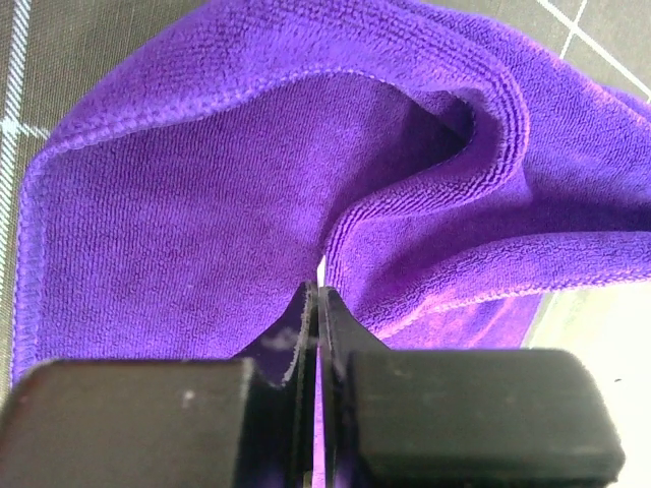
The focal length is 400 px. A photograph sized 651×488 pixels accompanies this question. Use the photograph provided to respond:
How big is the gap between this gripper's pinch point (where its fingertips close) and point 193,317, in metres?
0.05

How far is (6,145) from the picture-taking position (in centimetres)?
10.7

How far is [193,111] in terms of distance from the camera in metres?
0.10

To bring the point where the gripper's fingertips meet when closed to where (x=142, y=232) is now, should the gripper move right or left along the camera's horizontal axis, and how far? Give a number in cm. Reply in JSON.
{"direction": "left", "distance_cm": 5.7}

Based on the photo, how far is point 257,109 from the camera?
13.4cm

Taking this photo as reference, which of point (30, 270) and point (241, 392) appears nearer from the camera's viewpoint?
point (241, 392)

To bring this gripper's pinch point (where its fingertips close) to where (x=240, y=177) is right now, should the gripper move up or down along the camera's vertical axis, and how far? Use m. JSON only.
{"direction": "up", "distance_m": 0.042}

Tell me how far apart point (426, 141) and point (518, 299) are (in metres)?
0.14

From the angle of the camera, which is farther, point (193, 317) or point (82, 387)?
point (193, 317)

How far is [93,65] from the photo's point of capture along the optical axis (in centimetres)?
11.0

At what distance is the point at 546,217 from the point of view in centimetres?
20.3

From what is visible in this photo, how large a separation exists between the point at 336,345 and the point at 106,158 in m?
0.09

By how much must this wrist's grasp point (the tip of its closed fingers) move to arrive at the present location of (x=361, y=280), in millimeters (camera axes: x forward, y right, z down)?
(32, 19, -3)

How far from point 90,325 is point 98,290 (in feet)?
0.04

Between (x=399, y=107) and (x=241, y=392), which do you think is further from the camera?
(x=399, y=107)

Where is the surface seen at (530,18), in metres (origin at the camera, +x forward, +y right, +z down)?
(0.182, 0.094, -0.105)

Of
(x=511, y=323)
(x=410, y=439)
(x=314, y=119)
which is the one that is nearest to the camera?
(x=410, y=439)

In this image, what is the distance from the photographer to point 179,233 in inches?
5.37

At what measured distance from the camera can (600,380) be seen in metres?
0.40

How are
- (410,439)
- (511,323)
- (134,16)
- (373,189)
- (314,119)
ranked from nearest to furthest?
(410,439) → (134,16) → (314,119) → (373,189) → (511,323)

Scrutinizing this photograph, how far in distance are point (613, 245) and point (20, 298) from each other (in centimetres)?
23.2

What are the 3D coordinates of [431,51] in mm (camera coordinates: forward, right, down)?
(106, 28, -52)

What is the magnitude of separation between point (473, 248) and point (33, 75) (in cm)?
17.1

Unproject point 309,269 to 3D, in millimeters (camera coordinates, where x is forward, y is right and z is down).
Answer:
(168, -7, 10)

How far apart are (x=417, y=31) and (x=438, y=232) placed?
0.344 ft

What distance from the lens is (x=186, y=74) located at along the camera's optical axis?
9.5 cm

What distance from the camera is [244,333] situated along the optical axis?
0.16 metres
